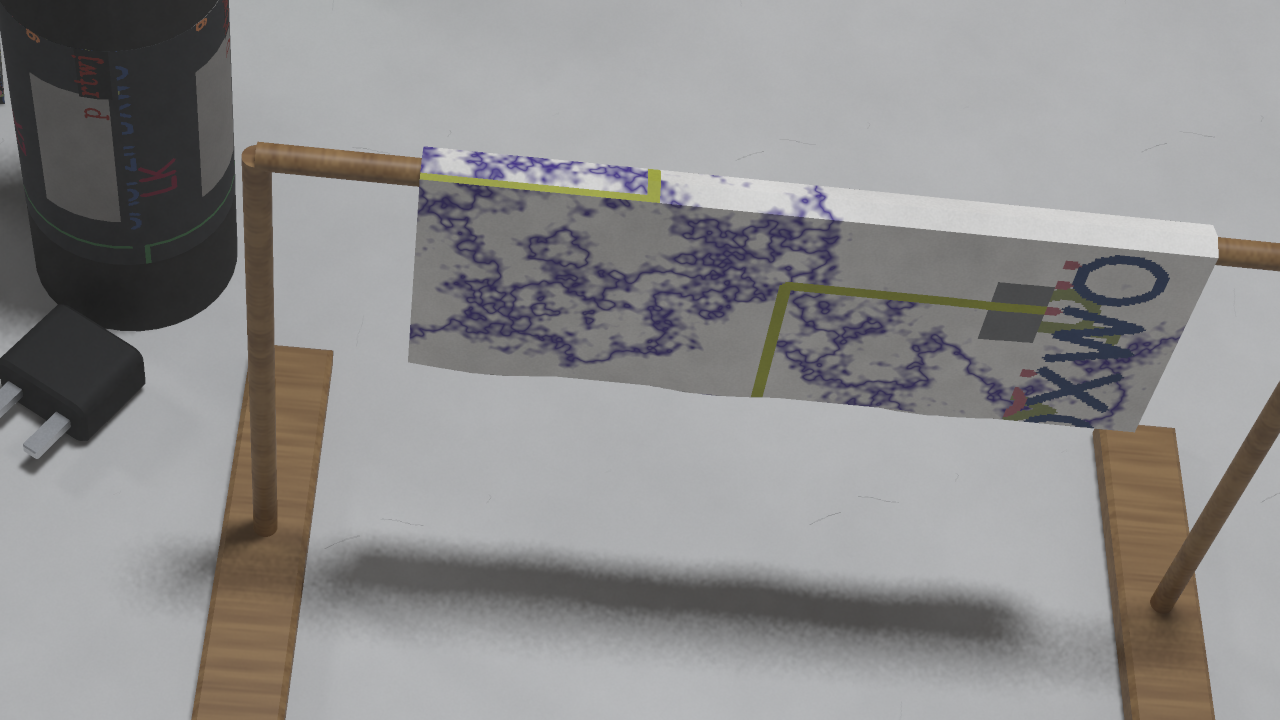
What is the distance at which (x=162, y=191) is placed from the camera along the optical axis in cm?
79.0

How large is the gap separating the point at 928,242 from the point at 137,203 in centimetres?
29.5

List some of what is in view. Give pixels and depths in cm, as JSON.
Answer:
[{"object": "plug", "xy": [69, 377], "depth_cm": 80.5}]

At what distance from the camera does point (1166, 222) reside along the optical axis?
655 mm

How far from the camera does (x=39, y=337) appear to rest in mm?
814

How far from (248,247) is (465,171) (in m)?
0.074

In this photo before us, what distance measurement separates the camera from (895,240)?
0.647 metres

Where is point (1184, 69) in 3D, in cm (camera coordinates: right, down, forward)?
(23.9, -12.8, 99.8)

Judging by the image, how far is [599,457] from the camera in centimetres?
83.9

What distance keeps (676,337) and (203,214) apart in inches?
8.60

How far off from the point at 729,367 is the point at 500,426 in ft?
0.562

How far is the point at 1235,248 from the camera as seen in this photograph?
65.3cm

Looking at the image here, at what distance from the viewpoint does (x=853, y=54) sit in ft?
3.211

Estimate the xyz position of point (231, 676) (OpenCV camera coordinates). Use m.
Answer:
(-0.136, 0.105, 0.755)

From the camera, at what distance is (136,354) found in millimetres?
816

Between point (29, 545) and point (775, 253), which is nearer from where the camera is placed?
point (775, 253)

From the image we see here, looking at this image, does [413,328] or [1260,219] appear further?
[1260,219]

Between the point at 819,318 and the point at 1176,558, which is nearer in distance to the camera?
the point at 819,318
